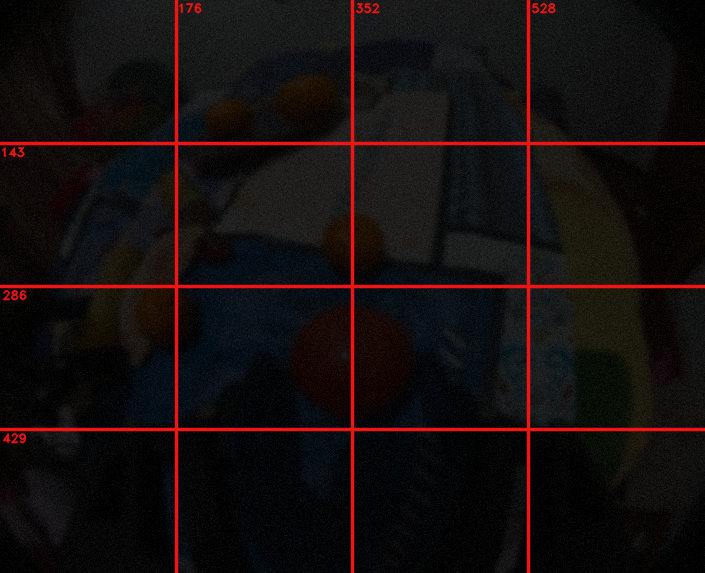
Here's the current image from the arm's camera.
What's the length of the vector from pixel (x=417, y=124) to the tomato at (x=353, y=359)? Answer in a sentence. A string stretched from pixel (x=417, y=124) to the tomato at (x=353, y=359) would measure 24.3cm.
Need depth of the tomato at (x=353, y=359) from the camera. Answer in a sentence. The tomato at (x=353, y=359) lies at roughly 9.2cm from the camera.
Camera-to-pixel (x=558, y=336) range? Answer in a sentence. The z-distance from the camera to pixel (x=558, y=336) is 10.8cm.
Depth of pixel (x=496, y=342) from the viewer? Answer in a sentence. The z-distance from the camera to pixel (x=496, y=342) is 11.8cm.
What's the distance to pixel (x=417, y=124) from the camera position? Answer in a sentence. By my estimate, pixel (x=417, y=124) is 22.7cm from the camera.
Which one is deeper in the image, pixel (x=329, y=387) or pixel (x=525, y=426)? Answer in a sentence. Between pixel (x=525, y=426) and pixel (x=329, y=387), the more distant from the lens is pixel (x=329, y=387).
